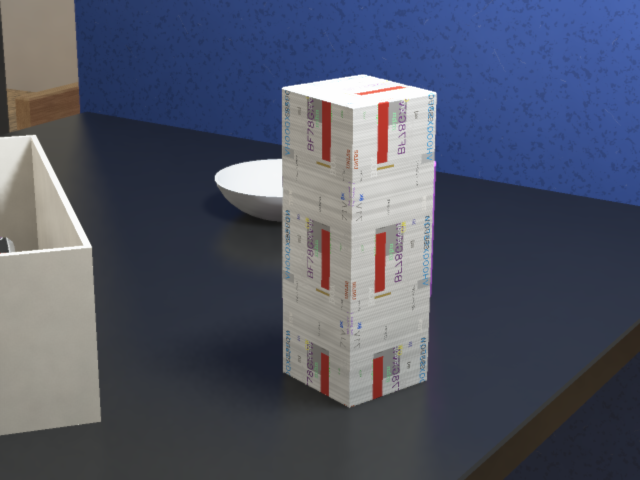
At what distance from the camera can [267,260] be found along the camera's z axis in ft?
3.79

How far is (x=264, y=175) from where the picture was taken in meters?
1.33

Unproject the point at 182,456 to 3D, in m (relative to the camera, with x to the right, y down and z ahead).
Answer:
(-0.085, 0.134, 0.812)

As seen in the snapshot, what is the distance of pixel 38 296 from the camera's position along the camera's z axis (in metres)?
0.82

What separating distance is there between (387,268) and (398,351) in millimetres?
63

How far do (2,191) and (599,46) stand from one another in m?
0.59

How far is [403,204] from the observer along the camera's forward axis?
859mm

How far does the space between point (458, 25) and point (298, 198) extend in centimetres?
55.9

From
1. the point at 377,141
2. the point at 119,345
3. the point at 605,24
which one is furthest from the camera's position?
the point at 605,24

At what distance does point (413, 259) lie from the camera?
878 mm

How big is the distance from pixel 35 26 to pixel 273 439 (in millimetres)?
4094

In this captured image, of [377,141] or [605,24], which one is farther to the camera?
[605,24]

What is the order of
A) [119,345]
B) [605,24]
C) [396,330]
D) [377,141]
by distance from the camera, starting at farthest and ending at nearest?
[605,24] → [119,345] → [396,330] → [377,141]

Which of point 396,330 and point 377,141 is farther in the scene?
point 396,330

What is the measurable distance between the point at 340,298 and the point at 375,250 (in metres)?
0.04

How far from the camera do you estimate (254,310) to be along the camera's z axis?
3.422 feet

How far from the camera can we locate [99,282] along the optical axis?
110.1cm

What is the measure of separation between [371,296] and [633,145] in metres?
0.54

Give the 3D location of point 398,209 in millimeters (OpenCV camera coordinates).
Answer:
(51, -20, 858)

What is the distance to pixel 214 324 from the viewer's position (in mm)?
1015

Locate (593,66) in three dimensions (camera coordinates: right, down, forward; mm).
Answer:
(271, -172, 1304)

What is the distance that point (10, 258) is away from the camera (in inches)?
31.65

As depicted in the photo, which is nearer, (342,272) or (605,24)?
(342,272)
